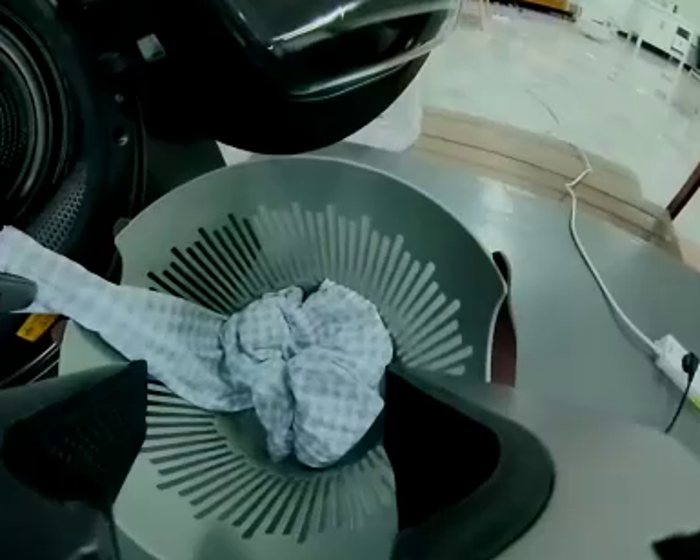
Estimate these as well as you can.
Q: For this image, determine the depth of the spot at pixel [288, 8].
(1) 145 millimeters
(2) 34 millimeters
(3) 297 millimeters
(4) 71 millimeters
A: (1)
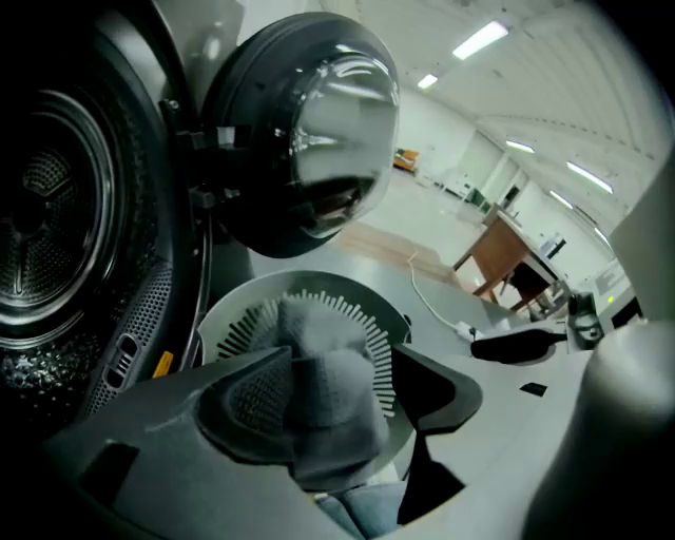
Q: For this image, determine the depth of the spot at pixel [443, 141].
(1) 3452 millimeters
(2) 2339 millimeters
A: (1)
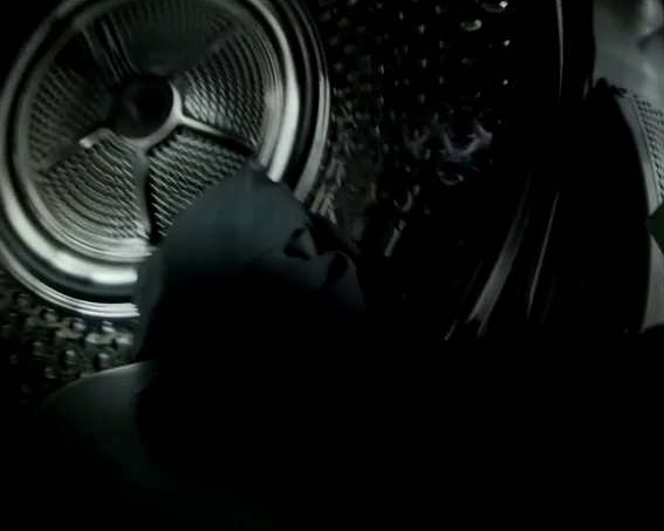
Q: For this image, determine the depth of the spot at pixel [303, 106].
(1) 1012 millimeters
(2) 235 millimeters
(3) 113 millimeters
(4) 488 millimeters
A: (2)
